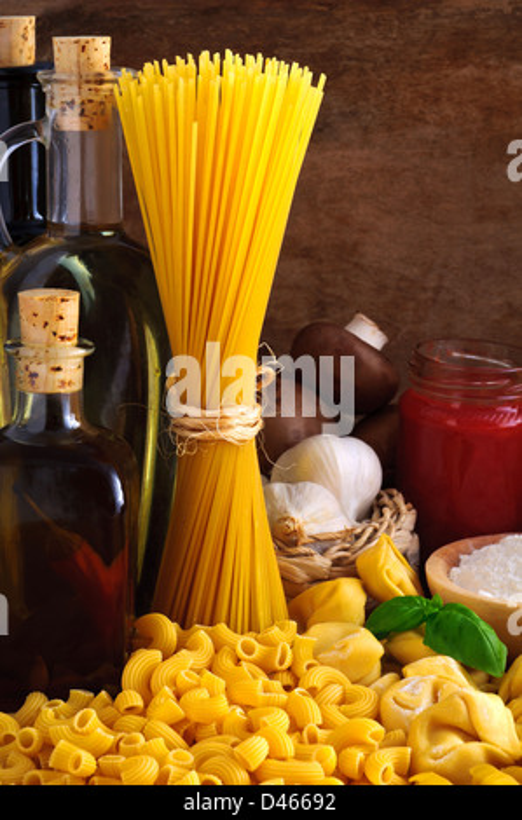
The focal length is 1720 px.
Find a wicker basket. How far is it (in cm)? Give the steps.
Position in the image: (348, 545)
Edges: (281, 574), (416, 515)
Size in the image = √((416 − 281)² + (574 − 515)²) = 147 px
Actual size ≈ 6.7 cm
Depth = focal length × actual size ÷ size in the image = 1720 × 6.7 ÷ 147 = 78.4 cm
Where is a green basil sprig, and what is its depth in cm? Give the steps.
Position in the image: (444, 630)
Edges: (379, 606), (507, 655)
Size in the image = √((507 − 379)² + (655 − 606)²) = 137 px
Actual size ≈ 5.6 cm
Depth = focal length × actual size ÷ size in the image = 1720 × 5.6 ÷ 137 = 70.3 cm
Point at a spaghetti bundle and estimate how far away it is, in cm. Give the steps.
Position in the image: (217, 297)
Edges: (217, 56), (217, 621)
Size in the image = 621 − 56 = 565 px
Actual size ≈ 23.1 cm
Depth = focal length × actual size ÷ size in the image = 1720 × 23.1 ÷ 565 = 70.3 cm
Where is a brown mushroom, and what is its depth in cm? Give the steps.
Position in the image: (365, 363)
Edges: (302, 328), (391, 396)
Size in the image = √((391 − 302)² + (396 − 328)²) = 112 px
Actual size ≈ 5.8 cm
Depth = focal length × actual size ÷ size in the image = 1720 × 5.8 ÷ 112 = 89.1 cm
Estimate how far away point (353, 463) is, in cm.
82.8
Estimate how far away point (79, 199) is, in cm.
73.4
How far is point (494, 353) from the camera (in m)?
0.86
